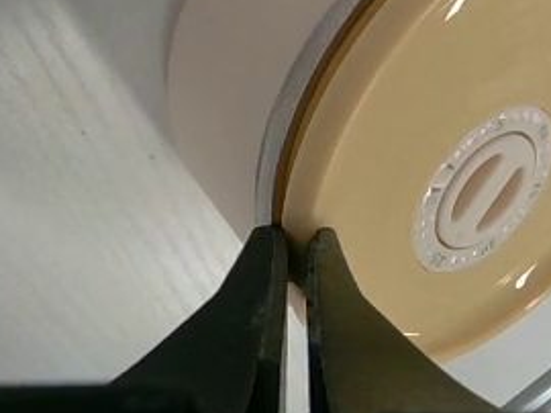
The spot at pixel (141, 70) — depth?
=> The distance between the lens and the spot at pixel (141, 70) is 20.2 cm.
